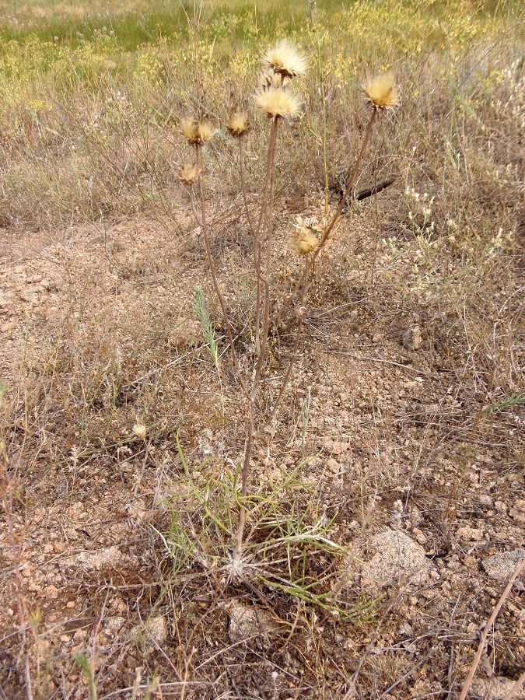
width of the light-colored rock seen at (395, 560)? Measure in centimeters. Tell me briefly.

The true width of the light-colored rock seen at (395, 560) is 7 centimeters.

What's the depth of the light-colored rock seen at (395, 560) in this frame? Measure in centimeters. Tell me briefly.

From the viewpoint of this photo, the light-colored rock seen at (395, 560) is 62 centimeters away.

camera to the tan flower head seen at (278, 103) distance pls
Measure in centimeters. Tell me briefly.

From the lens, the tan flower head seen at (278, 103) is about 47 centimeters away.

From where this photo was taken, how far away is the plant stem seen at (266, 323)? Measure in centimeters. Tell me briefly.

From the viewpoint of this photo, the plant stem seen at (266, 323) is 55 centimeters away.

